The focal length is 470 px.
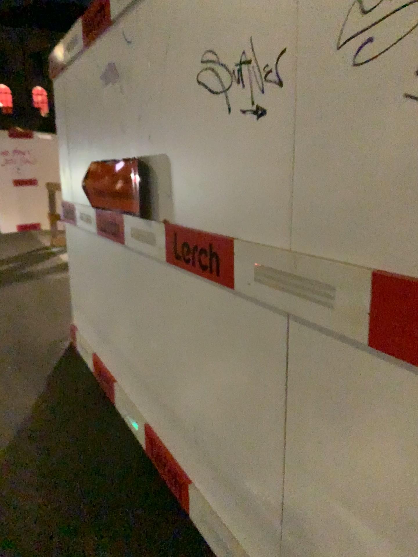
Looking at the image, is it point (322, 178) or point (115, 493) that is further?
point (115, 493)

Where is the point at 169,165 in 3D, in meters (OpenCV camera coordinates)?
(-0.14, -0.39, 1.69)

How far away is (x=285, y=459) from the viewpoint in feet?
3.98

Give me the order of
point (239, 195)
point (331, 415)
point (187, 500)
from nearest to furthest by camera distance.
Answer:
point (331, 415) < point (239, 195) < point (187, 500)

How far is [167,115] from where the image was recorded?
163cm

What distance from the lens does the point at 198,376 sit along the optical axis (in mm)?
1642

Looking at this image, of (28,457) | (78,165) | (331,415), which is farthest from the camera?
(78,165)

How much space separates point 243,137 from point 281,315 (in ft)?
1.56

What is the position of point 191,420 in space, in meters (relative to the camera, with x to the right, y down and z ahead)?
(-0.06, 0.55, 1.74)

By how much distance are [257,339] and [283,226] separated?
0.33m

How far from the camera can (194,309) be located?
5.29 feet

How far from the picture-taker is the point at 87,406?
266 centimetres

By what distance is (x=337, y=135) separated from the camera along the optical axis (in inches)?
36.3

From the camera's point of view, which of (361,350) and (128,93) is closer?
(361,350)

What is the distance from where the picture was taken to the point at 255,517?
1389 mm

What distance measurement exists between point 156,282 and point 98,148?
97cm

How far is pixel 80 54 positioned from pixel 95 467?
2.11m

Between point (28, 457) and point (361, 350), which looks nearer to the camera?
point (361, 350)

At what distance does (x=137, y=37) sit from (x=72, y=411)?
6.35 ft

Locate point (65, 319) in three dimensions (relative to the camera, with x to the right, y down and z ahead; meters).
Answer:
(-1.26, 0.42, 4.13)

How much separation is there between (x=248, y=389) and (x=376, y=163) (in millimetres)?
759

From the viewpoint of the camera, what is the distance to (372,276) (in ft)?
2.81

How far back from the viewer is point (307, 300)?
3.39ft
